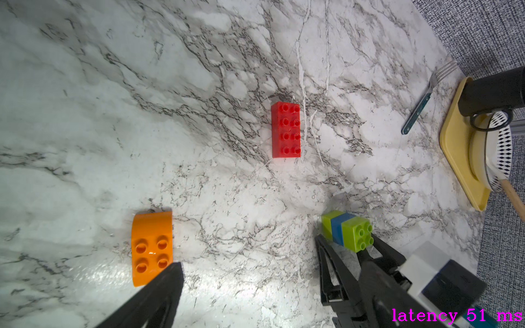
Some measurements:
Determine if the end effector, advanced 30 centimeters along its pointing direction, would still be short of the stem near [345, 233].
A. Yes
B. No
B. No

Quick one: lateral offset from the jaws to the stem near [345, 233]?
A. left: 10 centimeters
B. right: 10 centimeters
B. right: 10 centimeters

